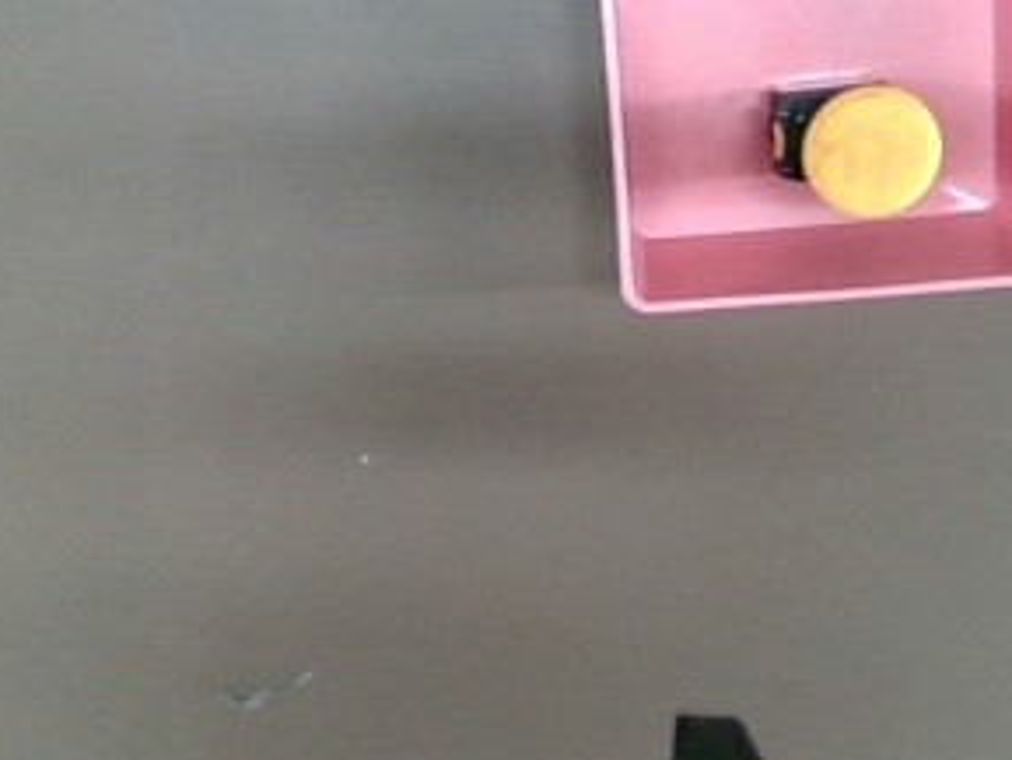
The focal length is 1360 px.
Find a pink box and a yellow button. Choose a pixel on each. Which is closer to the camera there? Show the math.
Pink box: at (978, 15), depth ≈ 46.3 cm
Yellow button: at (877, 138), depth ≈ 39.2 cm
Comparison: 39.2 < 46.3
Closer: yellow button
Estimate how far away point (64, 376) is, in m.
0.523
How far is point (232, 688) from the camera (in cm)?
54.4
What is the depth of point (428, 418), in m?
0.513
